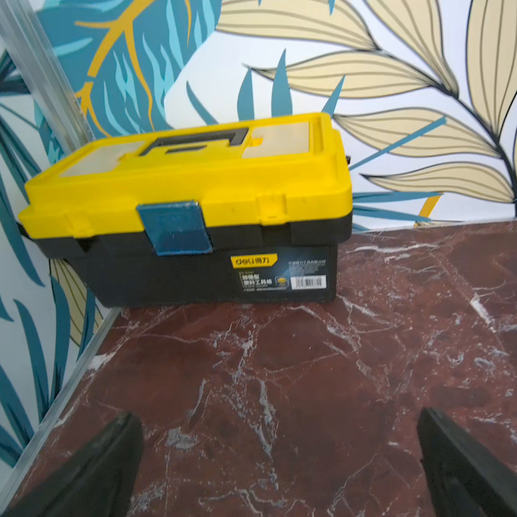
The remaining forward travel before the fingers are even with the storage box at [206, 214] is 8.2in.
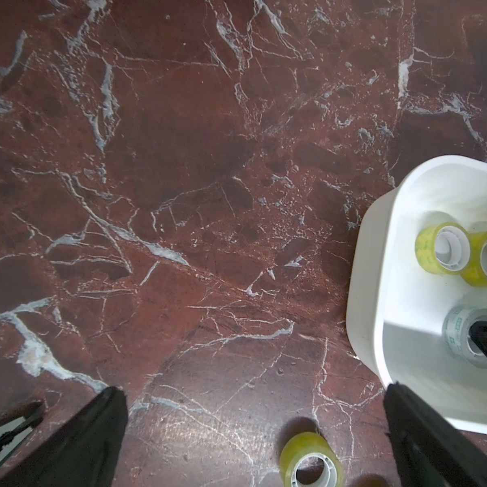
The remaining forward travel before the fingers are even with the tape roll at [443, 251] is 6.1in.
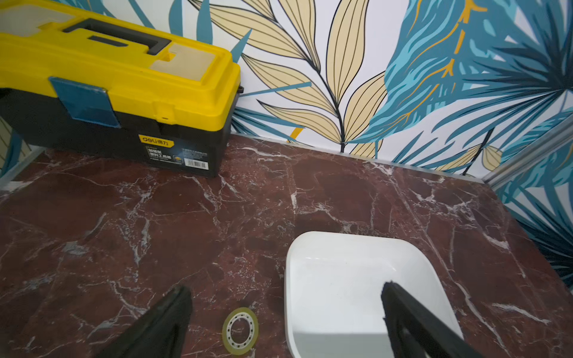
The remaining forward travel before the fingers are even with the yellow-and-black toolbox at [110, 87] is 8.8in.
